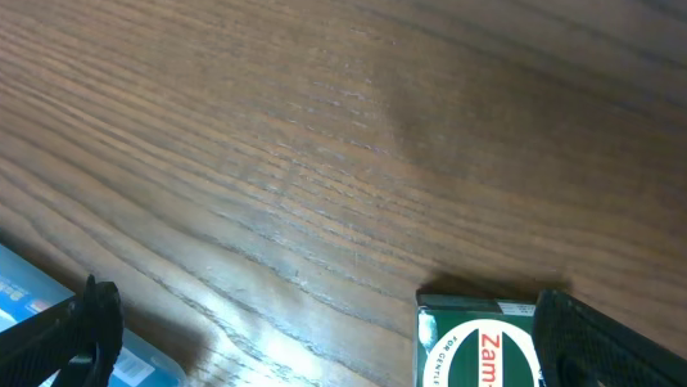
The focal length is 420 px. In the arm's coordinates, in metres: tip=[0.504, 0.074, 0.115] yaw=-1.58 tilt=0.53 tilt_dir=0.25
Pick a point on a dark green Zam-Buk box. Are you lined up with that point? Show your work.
Dark green Zam-Buk box: at (477, 360)
Going straight down, the gripper lands at: (361, 252)
Offset right in the image ≈ 0.052 m
Offset up in the image ≈ -0.043 m
Image right, in the arm's axes = (cos(yaw), sin(yaw)) = (cos(-1.58), sin(-1.58)) = (-0.009, -1.000)
Image up, in the arm's axes = (-sin(yaw), cos(yaw)) = (1.000, -0.009)
Move = offset right · image right + offset up · image up = 0.052 · (-0.009, -1.000) + (-0.043) · (1.000, -0.009) = (-0.043, -0.052) m
Goal = tip + move = (0.504, 0.074) + (-0.043, -0.052) = (0.461, 0.022) m
Length of the move = √((-0.043)² + (-0.052)²) = 0.067 m
Lined up (within 0.02 m)? 0.067 ≥ 0.02, so no
